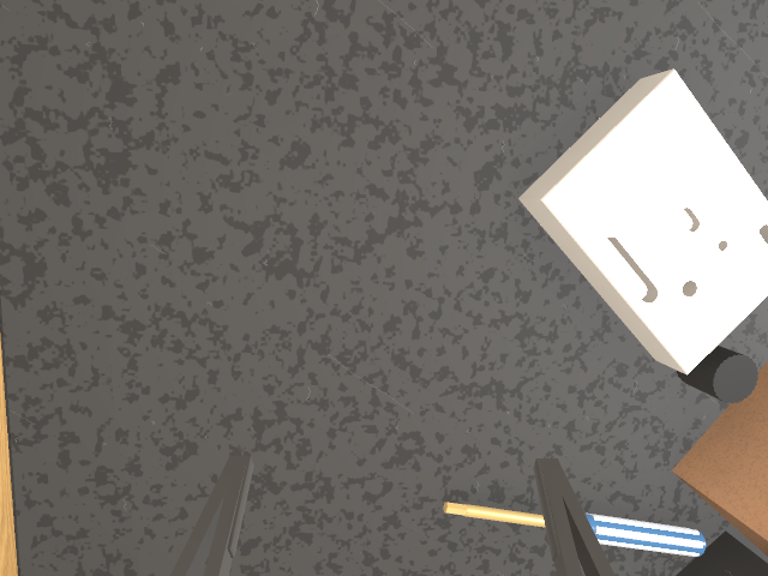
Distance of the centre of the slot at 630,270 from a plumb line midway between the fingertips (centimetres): 12.2
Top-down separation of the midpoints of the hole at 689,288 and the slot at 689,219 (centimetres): 3.0
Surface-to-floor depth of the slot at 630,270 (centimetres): 0.7
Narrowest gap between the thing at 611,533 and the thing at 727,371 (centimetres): 7.1
